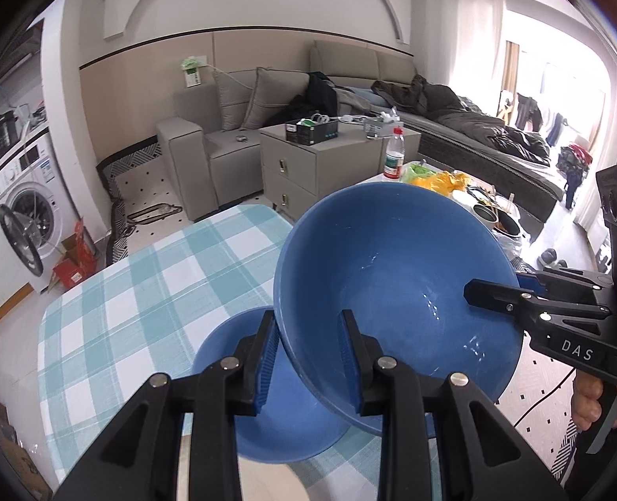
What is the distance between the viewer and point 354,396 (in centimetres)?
7.3

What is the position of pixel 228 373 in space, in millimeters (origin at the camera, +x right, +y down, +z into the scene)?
(-28, 42, 73)

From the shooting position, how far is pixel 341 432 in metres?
0.171

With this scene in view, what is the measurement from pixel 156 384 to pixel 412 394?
0.084m

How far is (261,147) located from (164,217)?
797 millimetres

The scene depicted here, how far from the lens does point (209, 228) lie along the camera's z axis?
1.711 ft

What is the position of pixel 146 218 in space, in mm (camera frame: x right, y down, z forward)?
(-1071, -218, 1337)

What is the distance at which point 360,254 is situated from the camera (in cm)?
18.3

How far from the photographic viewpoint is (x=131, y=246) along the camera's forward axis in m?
1.132

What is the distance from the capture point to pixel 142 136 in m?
1.334

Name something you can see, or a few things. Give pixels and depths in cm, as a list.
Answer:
- checked tablecloth (133, 291): 38.2 cm
- big blue bowl (394, 291): 18.8 cm

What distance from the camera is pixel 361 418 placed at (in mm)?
90

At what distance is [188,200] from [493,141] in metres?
1.910

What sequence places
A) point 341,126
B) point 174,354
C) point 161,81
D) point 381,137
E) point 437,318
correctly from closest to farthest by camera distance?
1. point 437,318
2. point 174,354
3. point 381,137
4. point 341,126
5. point 161,81

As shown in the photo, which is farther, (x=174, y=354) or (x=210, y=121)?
(x=210, y=121)

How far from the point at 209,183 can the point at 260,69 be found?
2.446 ft

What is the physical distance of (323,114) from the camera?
4.590 feet

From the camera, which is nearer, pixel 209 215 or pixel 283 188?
pixel 283 188
